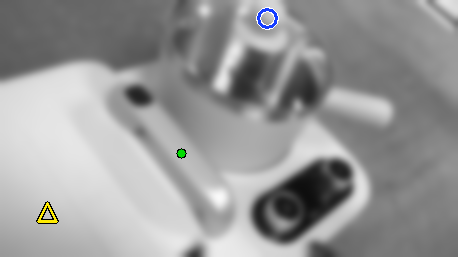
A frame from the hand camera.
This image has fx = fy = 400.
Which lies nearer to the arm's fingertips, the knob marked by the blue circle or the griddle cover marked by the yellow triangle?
The griddle cover
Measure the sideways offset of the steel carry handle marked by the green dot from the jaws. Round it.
Left: 6 cm
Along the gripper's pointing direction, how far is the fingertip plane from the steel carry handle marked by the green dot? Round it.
17 cm
